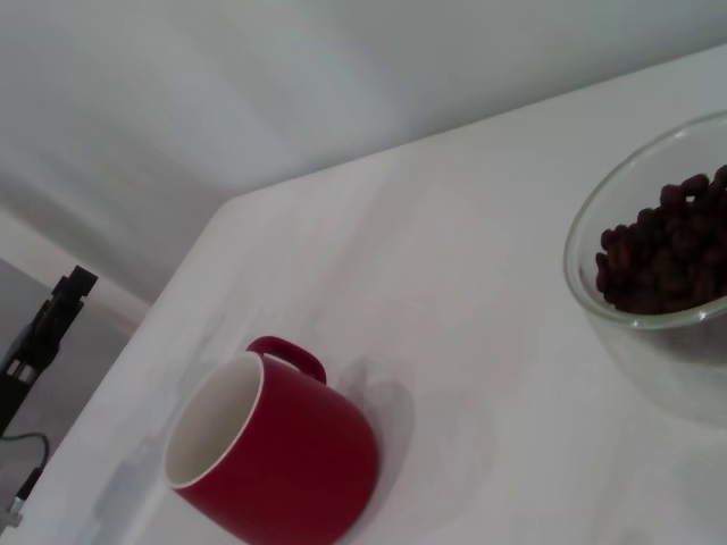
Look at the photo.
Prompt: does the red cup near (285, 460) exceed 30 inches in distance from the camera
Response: nope

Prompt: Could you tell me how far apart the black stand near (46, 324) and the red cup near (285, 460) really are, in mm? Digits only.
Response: 267

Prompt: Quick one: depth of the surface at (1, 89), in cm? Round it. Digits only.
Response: 82

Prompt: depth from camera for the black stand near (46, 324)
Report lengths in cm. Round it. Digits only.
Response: 49

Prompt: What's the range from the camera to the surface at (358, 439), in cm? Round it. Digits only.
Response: 35

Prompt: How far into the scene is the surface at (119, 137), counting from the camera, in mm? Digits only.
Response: 818

